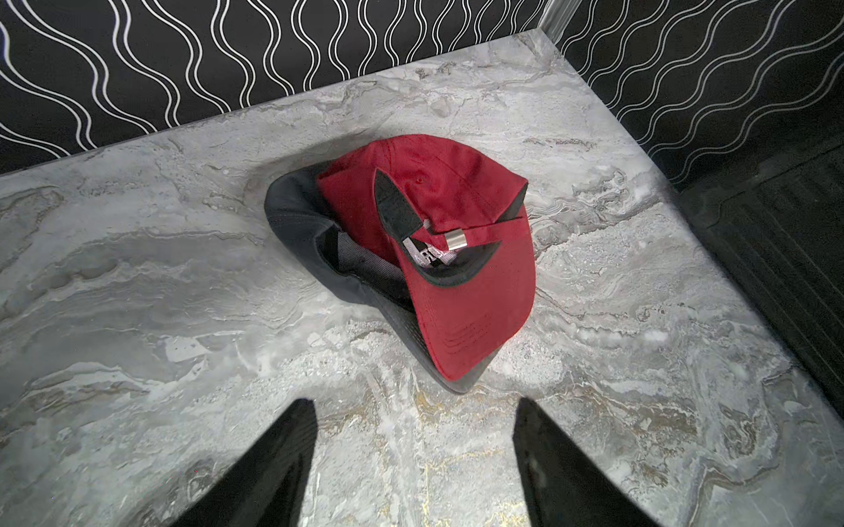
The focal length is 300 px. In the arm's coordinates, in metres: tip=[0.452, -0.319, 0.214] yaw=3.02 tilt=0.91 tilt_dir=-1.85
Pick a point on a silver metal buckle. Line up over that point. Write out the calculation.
Silver metal buckle: pixel (454, 241)
Where the gripper would land: (373, 401)
Gap right in the image: about 0.073 m
Gap up in the image: about 0.141 m
Image right, in the arm's axes = (cos(yaw), sin(yaw)) = (cos(3.02), sin(3.02)) = (-0.993, 0.121)
Image up, in the arm's axes = (-sin(yaw), cos(yaw)) = (-0.121, -0.993)
Move = gap right * image right + gap up * image up = 0.073 * (-0.993, 0.121) + 0.141 * (-0.121, -0.993) = (-0.090, -0.131) m
New position = tip + move = (0.452, -0.319) + (-0.090, -0.131) = (0.362, -0.450) m
Distance to move = sqrt((-0.090)^2 + (-0.131)^2) = 0.159 m
Lined up before moving (within 0.02 m)? 0.159 >= 0.02, so no
